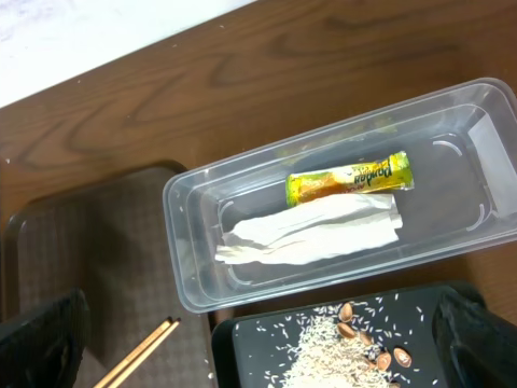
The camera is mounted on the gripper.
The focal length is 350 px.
quick check: the yellow-green wrapper at (385, 174) left or right of the tool tip -> Confirmed: right.
How far does the arm still need to advance before the fingertips are even with the yellow-green wrapper at (385, 174) (m)? -> Something like 0.268 m.
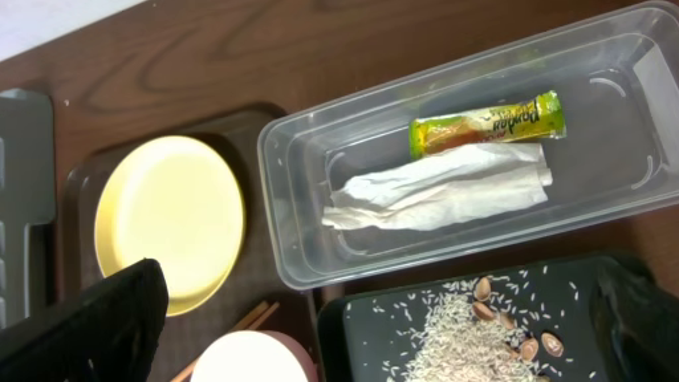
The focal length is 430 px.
quick check: the yellow plate at (171, 204) left or right of the tool tip -> Confirmed: left.
How far does the arm still need to advance before the fingertips are even with the yellow-green snack wrapper at (531, 118) (m)? -> Something like 0.267 m.
